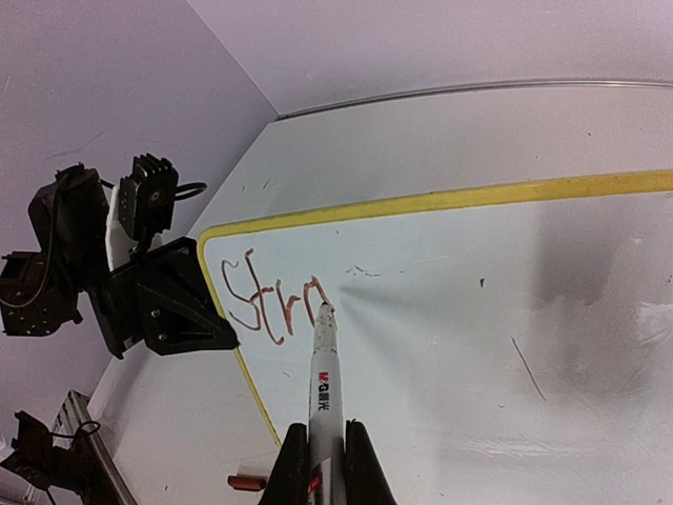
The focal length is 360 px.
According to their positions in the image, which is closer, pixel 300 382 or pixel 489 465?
pixel 489 465

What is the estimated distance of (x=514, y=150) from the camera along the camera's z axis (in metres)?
0.368

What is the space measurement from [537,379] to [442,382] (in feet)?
0.141

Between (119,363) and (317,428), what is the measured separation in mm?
600

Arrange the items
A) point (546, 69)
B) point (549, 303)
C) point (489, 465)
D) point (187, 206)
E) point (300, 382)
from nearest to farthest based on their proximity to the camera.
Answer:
point (549, 303), point (489, 465), point (300, 382), point (546, 69), point (187, 206)

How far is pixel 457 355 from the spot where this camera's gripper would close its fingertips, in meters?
0.070

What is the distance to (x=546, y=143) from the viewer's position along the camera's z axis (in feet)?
1.144

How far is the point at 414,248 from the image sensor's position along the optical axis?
13.3cm

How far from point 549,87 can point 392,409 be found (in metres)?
0.463

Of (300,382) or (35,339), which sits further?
(35,339)

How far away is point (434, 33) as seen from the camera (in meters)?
0.465

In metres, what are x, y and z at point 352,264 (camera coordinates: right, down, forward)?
(0.010, 0.004, 0.151)

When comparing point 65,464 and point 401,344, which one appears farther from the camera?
point 65,464

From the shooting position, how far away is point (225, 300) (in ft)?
0.695

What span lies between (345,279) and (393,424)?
8.6 centimetres

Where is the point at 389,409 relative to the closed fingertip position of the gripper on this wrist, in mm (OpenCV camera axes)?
(29, 29, 79)

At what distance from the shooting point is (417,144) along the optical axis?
1.524ft

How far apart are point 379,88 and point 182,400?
1.992ft

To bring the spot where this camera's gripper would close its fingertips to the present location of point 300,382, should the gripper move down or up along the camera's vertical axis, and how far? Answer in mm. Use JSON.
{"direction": "down", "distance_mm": 23}

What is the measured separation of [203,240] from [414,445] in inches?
6.59

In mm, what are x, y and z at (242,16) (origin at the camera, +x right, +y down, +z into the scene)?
(-169, -466, 592)

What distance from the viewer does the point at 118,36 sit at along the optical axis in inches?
20.31

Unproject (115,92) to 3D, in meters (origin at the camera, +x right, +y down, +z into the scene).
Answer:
(-0.391, -0.297, 0.539)

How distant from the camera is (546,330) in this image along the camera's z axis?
0.117 m

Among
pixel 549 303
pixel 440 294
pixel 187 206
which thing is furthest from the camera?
pixel 187 206

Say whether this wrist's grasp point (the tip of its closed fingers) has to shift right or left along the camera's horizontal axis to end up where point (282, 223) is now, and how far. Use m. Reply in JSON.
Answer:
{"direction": "left", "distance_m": 0.024}

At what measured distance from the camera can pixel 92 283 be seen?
226 millimetres
